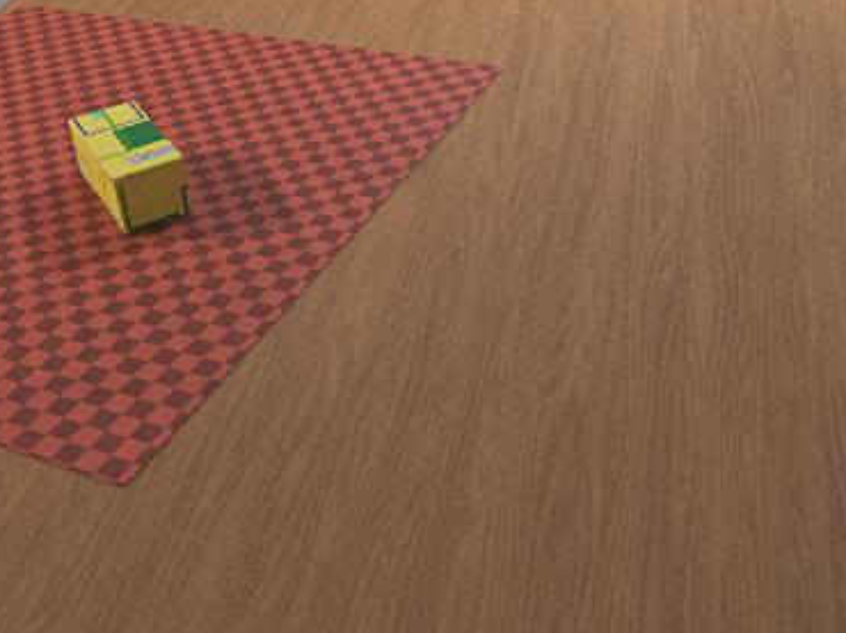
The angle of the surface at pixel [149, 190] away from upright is 0 degrees.
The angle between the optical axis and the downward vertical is 54 degrees.
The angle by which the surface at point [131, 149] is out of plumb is 90 degrees.
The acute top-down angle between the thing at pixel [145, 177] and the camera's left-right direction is 60 degrees.
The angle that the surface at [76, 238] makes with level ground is 0 degrees.
